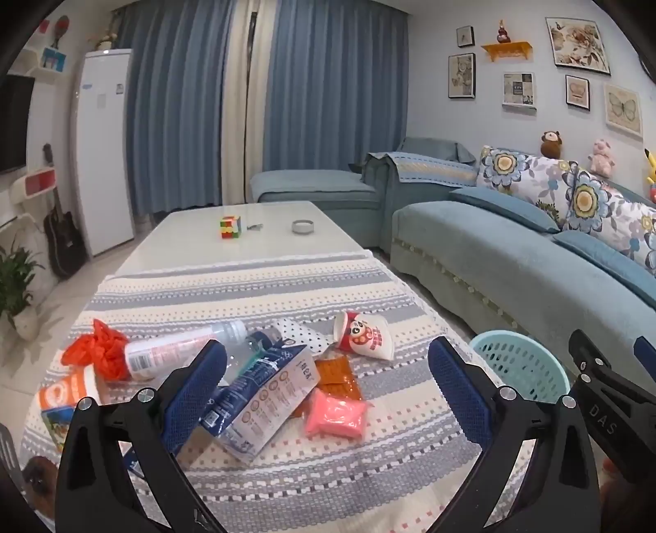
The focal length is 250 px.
How far does the orange wrapper located at (336, 375) lie from the point of view of this shot? No need to be exact.
Answer: approx. 280mm
Out of pixel (288, 163) and the pink packet located at (336, 418), which is closer in?
Answer: the pink packet located at (336, 418)
The crushed panda-print paper cup located at (365, 336) from the pink packet located at (336, 418), distance? No need to be exact.
Answer: approx. 120mm
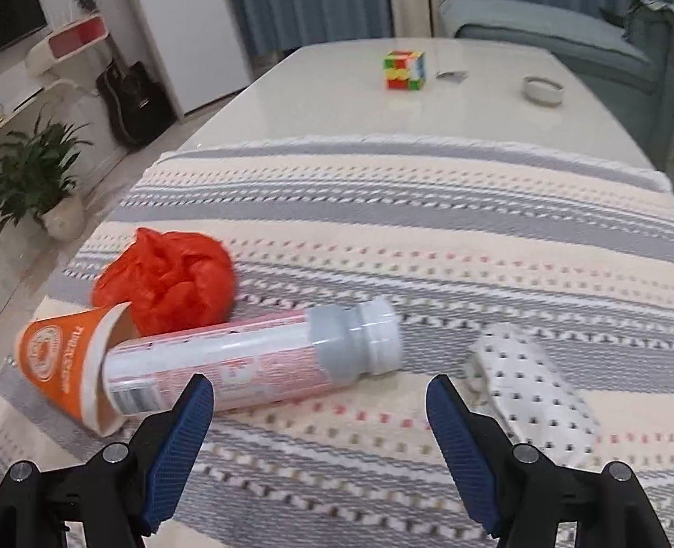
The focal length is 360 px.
How far does the potted plant located at (34, 177) lie from the point of view of this shot? No need to be exact.
Answer: approx. 877mm
Out of the colour cube located at (405, 70) and the orange paper cup located at (63, 363), which is closer in?
Answer: the orange paper cup
The colour cube located at (405, 70) from pixel (500, 286), distance? No need to be exact.
Answer: approx. 414mm
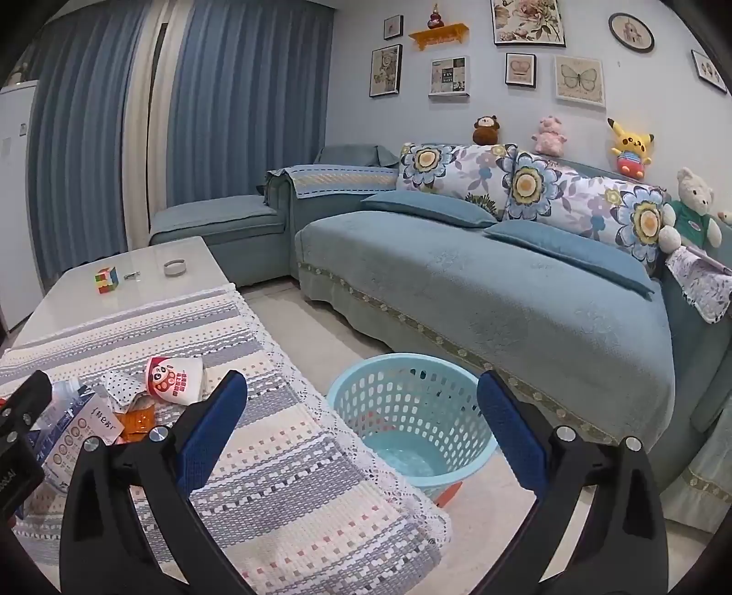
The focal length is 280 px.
How far does the light-blue basket located at (366, 389) lie from the point of view of this shot? No need to be exact.
Answer: approx. 496mm
Out of pixel (571, 340) and pixel (421, 481), which is closer in?
Answer: pixel (421, 481)
The light-blue basket located at (366, 389) from pixel (517, 213), distance? No need to be exact.
Answer: approx. 996mm
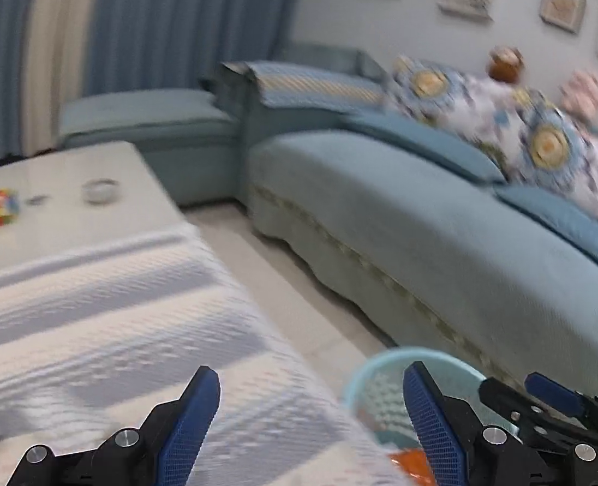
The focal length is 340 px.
How far does the small round dish located at (100, 192) lie from the point of view of this shot? No need to be exact.
Answer: approx. 576mm
Out of the teal sofa located at (477, 263) and the striped cloth located at (95, 318), which is closer in?
Answer: the striped cloth
The teal sofa located at (477, 263) from the low white table located at (40, 181), distance? No need to be exact.
Answer: approx. 1029mm
